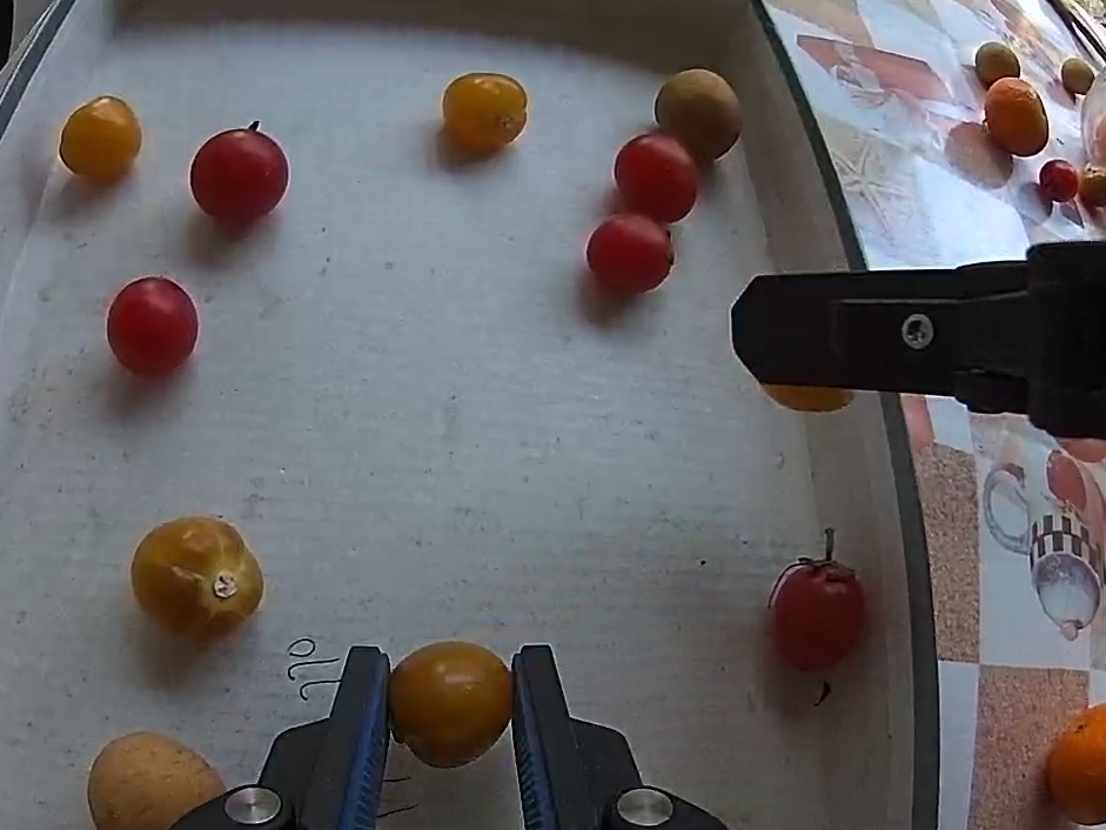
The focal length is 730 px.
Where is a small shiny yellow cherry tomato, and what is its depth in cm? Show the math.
Position in the image: (193, 567)
Endpoints: (160, 525), (228, 632)
Apparent size = sqrt((228 - 160)**2 + (632 - 525)**2) = 127 px
True size ~ 2.2 cm
Depth = focal length * true size / apparent size = 730 * 2.2 / 127 = 12.6 cm
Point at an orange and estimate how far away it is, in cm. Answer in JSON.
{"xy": [1016, 109], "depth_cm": 21.5}
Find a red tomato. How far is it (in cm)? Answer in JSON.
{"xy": [153, 316], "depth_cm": 13.5}
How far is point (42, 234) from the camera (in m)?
0.16
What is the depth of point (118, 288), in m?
0.15
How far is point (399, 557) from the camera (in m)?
0.14
